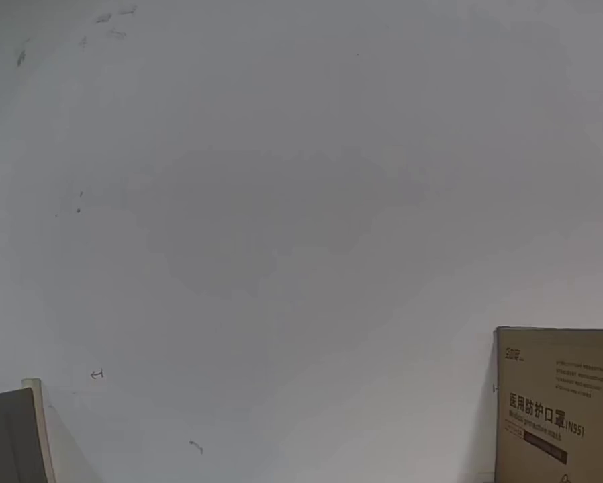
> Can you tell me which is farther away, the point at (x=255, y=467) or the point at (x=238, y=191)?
the point at (x=238, y=191)
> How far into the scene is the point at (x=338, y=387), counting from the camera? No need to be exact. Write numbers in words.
one hundred one centimetres
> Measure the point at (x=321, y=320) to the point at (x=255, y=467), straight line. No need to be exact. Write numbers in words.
forty-eight centimetres
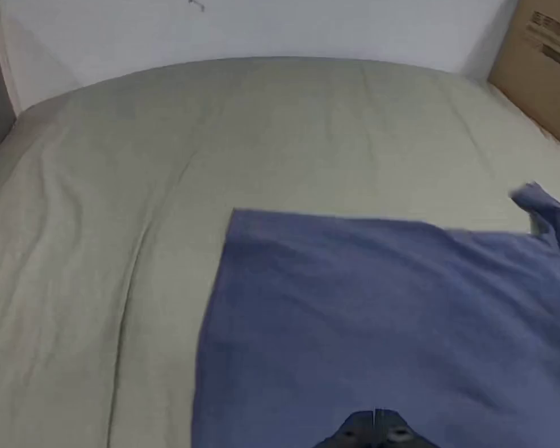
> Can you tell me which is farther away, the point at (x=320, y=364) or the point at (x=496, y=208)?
the point at (x=496, y=208)
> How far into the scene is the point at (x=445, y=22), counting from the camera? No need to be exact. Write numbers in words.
seventy-eight centimetres
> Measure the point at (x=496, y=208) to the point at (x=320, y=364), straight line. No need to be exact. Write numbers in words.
thirty-five centimetres
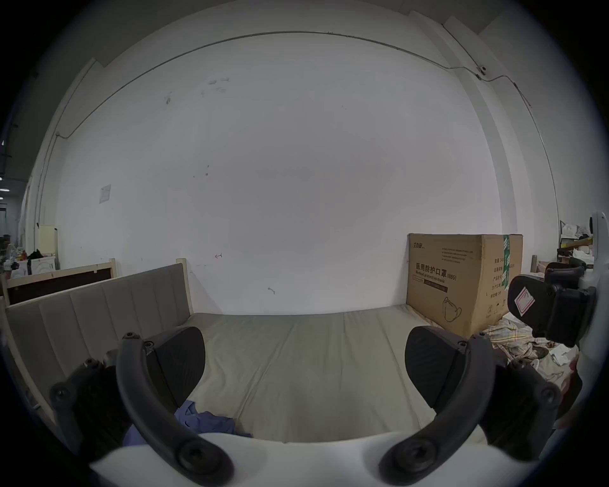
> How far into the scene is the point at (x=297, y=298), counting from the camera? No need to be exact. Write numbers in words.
one hundred nine centimetres
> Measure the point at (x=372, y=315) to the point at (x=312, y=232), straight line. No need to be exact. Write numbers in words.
sixty-three centimetres
